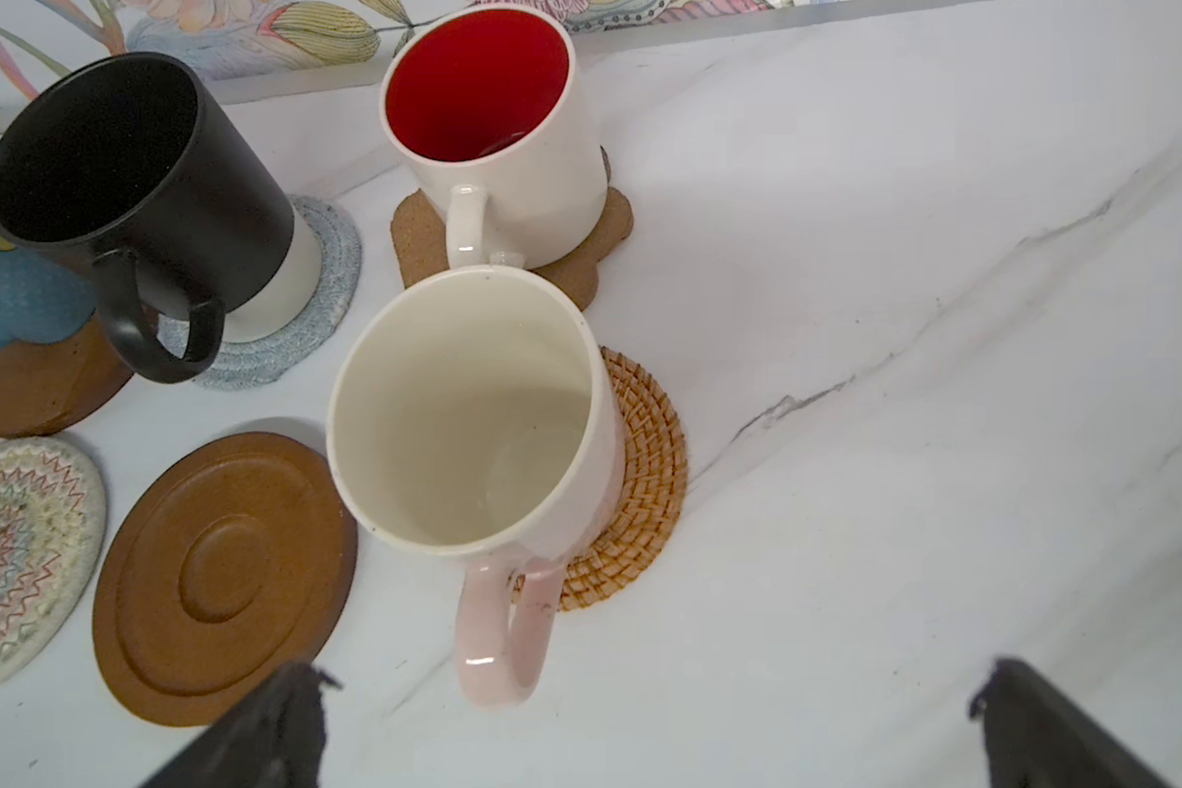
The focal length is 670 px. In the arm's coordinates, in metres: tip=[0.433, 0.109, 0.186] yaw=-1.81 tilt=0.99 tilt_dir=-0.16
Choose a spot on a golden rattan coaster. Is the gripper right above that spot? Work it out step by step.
Golden rattan coaster: at (639, 530)
Spot straight below the gripper: (707, 724)
Offset right in the image ≈ -0.025 m
Offset up in the image ≈ 0.064 m
Image right, in the arm's axes = (cos(yaw), sin(yaw)) = (cos(-1.81), sin(-1.81)) = (-0.237, -0.972)
Image up, in the arm's axes = (-sin(yaw), cos(yaw)) = (0.972, -0.237)
Move = offset right × image right + offset up × image up = -0.025 × (-0.237, -0.972) + 0.064 × (0.972, -0.237) = (0.068, 0.009) m
New position = tip + move = (0.433, 0.109) + (0.068, 0.009) = (0.501, 0.118) m
Distance to move = √(0.068² + 0.009²) = 0.069 m
Lined up (within 0.02 m)? 0.069 ≥ 0.02, so no
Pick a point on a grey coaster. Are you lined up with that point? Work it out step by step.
Grey coaster: at (247, 364)
Spot straight below the gripper: (707, 724)
Offset right in the image ≈ -0.219 m
Offset up in the image ≈ 0.142 m
Image right, in the arm's axes = (cos(yaw), sin(yaw)) = (cos(-1.81), sin(-1.81)) = (-0.237, -0.972)
Image up, in the arm's axes = (-sin(yaw), cos(yaw)) = (0.972, -0.237)
Move = offset right × image right + offset up × image up = -0.219 × (-0.237, -0.972) + 0.142 × (0.972, -0.237) = (0.190, 0.179) m
New position = tip + move = (0.433, 0.109) + (0.190, 0.179) = (0.623, 0.288) m
Distance to move = √(0.190² + 0.179²) = 0.261 m
Lined up (within 0.02 m)? 0.261 ≥ 0.02, so no
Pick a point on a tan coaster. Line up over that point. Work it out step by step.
Tan coaster: at (28, 389)
Spot straight below the gripper: (707, 724)
Offset right in the image ≈ -0.330 m
Offset up in the image ≈ 0.132 m
Image right, in the arm's axes = (cos(yaw), sin(yaw)) = (cos(-1.81), sin(-1.81)) = (-0.237, -0.972)
Image up, in the arm's axes = (-sin(yaw), cos(yaw)) = (0.972, -0.237)
Move = offset right × image right + offset up × image up = -0.330 × (-0.237, -0.972) + 0.132 × (0.972, -0.237) = (0.207, 0.289) m
New position = tip + move = (0.433, 0.109) + (0.207, 0.289) = (0.640, 0.398) m
Distance to move = √(0.207² + 0.289²) = 0.355 m
Already lined up (within 0.02 m)? 0.355 ≥ 0.02, so no
